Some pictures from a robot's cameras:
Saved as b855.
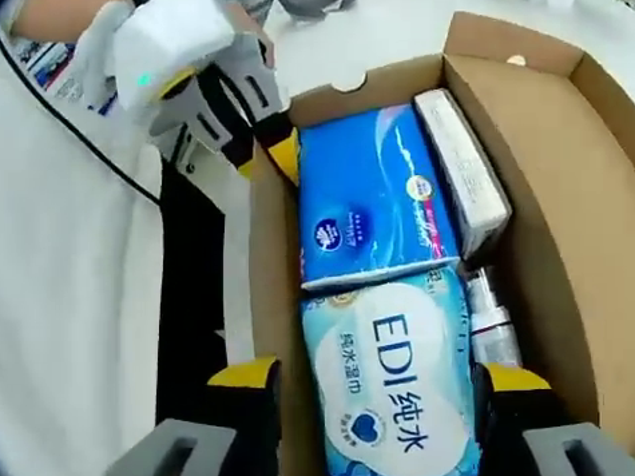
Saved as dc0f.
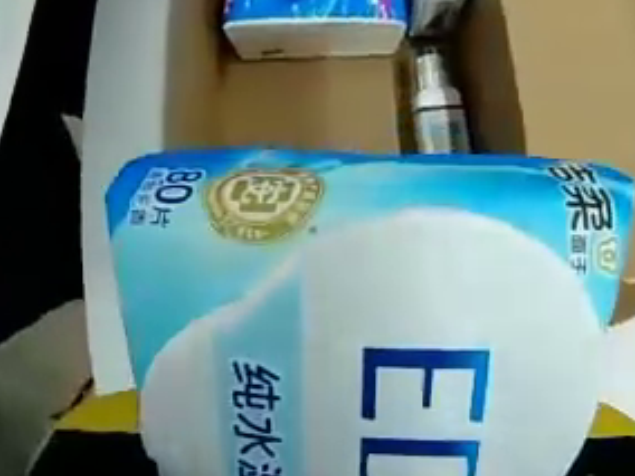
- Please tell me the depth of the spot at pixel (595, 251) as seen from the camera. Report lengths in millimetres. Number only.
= 62
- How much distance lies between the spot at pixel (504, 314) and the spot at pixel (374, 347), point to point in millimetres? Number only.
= 18
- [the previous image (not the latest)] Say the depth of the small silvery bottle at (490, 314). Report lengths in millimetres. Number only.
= 144
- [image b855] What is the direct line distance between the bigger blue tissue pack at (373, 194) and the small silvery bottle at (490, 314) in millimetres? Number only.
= 106
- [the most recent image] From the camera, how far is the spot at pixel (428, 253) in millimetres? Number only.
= 63
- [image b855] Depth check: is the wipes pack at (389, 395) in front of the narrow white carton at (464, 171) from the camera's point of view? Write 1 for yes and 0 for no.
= 1
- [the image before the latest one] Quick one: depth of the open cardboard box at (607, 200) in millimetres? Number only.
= 101
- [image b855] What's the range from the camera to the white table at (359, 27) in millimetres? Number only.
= 385
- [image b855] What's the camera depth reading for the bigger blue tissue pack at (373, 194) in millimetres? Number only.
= 171
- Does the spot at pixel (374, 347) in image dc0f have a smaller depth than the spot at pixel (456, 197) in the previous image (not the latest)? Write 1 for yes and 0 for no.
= 1
